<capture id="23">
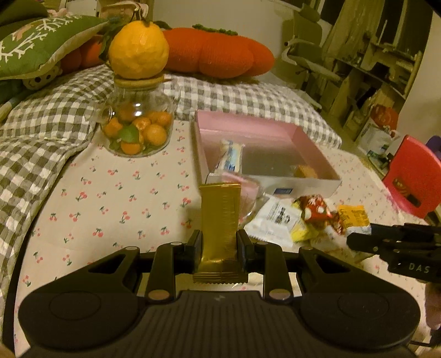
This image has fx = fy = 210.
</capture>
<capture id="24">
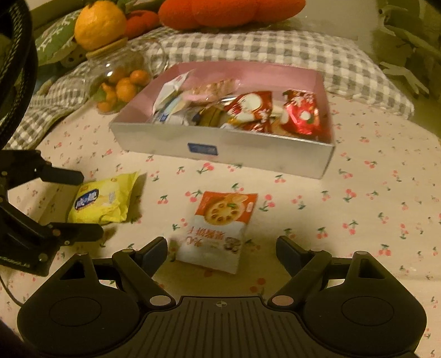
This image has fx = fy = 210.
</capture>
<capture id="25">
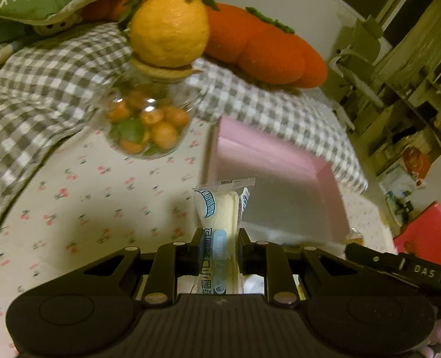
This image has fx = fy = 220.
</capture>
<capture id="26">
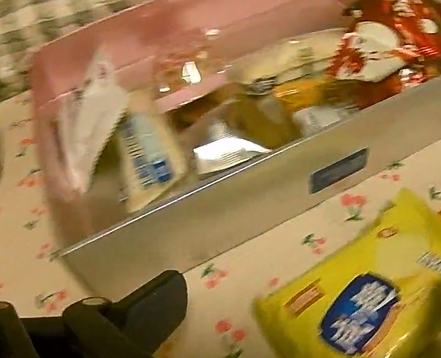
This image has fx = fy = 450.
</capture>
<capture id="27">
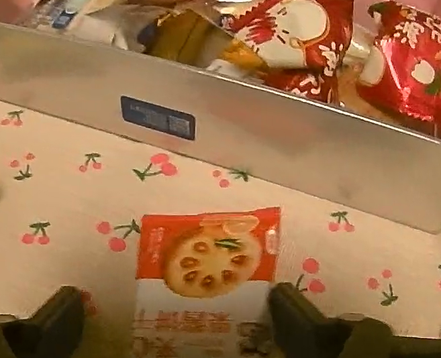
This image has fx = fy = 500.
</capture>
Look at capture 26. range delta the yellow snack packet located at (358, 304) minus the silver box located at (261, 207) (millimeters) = -43
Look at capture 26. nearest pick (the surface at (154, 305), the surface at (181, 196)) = surface at (154, 305)
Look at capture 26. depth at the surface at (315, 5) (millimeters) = 348
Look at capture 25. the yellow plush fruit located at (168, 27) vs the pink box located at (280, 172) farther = pink box
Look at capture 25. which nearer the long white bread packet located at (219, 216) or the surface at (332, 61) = long white bread packet located at (219, 216)
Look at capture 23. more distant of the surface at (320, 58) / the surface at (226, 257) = surface at (320, 58)
